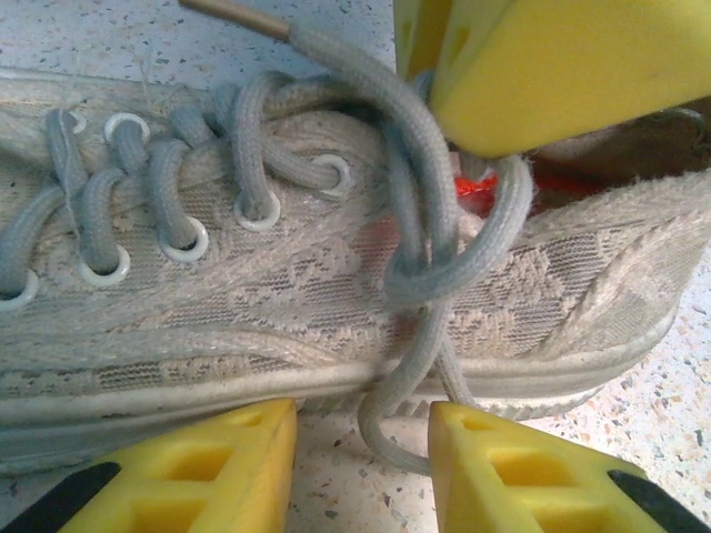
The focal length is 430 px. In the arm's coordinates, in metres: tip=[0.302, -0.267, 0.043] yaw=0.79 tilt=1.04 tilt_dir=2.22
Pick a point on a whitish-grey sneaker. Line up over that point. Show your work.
Whitish-grey sneaker: at (279, 289)
Going straight down, the gripper lands at: (360, 425)
Gap right in the picture ≈ -0.020 m
Gap up in the picture ≈ 0.021 m
Picture right, in the arm's axes = (cos(yaw), sin(yaw)) = (cos(0.79), sin(0.79)) = (0.704, 0.710)
Picture up, in the arm's axes = (-sin(yaw), cos(yaw)) = (-0.710, 0.704)
Move = gap right × picture right + gap up × picture up = -0.020 × (0.704, 0.710) + 0.021 × (-0.710, 0.704) = (-0.029, 0.001) m
Goal = tip + move = (0.302, -0.267) + (-0.029, 0.001) = (0.273, -0.266) m
Length of the move = √((-0.029)² + 0.001²) = 0.029 m
Already lined up (within 0.02 m)? 0.029 ≥ 0.02, so no
